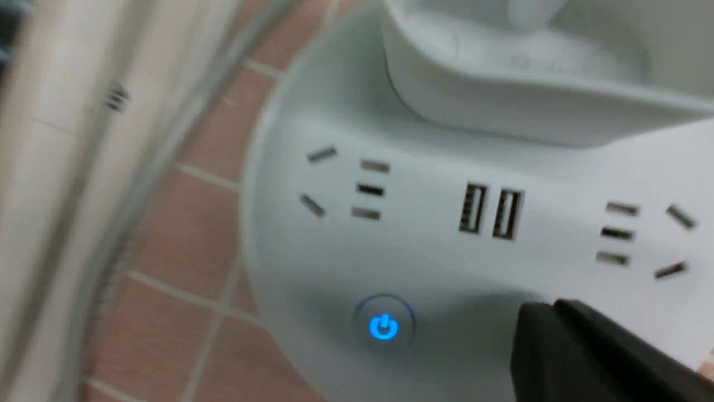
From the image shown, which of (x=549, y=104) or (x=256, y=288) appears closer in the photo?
(x=549, y=104)

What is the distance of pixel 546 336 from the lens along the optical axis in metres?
0.10

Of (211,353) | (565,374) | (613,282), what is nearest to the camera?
(565,374)

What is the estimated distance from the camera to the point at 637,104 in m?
0.08

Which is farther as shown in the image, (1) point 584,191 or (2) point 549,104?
(1) point 584,191

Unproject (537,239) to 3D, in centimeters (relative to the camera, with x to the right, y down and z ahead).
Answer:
(4.2, 0.7, 12.6)

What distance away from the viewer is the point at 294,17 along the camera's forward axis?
0.16 m

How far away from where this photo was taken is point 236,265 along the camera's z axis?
16.0 cm

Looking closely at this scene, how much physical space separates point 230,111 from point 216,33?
2.4 centimetres

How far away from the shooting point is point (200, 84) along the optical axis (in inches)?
6.15

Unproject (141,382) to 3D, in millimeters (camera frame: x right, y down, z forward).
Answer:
(-72, 55, 163)

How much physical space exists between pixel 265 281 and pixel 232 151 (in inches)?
1.90

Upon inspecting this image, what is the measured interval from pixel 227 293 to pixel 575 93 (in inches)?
4.74

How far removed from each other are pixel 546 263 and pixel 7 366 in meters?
0.16

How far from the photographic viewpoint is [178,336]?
16.2 cm

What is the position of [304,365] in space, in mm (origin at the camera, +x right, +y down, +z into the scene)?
(-17, 41, 135)

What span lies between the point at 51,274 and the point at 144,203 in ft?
0.11

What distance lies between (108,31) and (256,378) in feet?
0.36

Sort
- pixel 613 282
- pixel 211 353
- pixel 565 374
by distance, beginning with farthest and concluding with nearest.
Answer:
pixel 211 353 > pixel 613 282 > pixel 565 374

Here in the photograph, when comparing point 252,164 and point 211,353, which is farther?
point 211,353

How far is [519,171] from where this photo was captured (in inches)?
4.99

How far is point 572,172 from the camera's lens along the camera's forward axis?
12.6 cm

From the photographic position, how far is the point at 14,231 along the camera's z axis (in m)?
0.14
